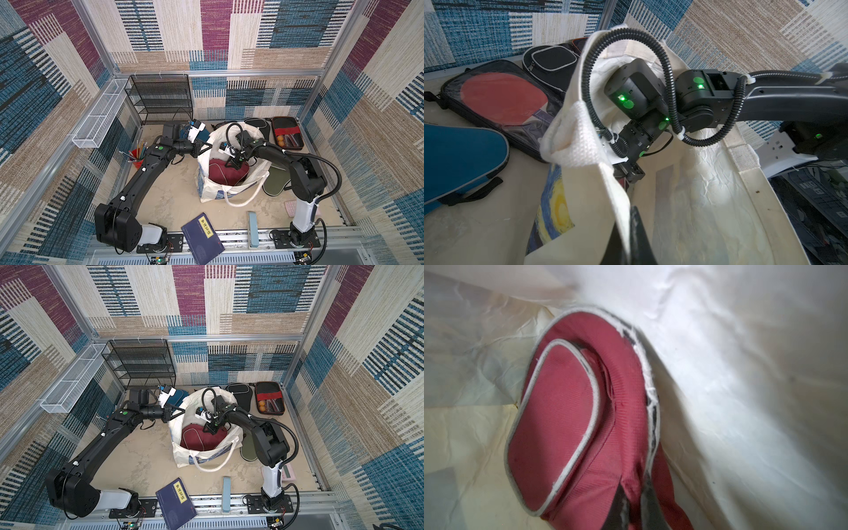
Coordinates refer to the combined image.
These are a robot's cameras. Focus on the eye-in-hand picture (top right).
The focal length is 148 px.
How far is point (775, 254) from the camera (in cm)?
18.6
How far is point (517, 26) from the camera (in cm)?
43.4
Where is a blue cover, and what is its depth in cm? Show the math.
Pixel: (458, 161)
Edge pixels: (466, 127), (466, 202)
Span in pixels = 202 - 127 = 75 px
True span ~ 12.6 cm
Depth = focal length * true span / span in pixels = 148 * 12.6 / 75 = 24.9 cm
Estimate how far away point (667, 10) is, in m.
0.57
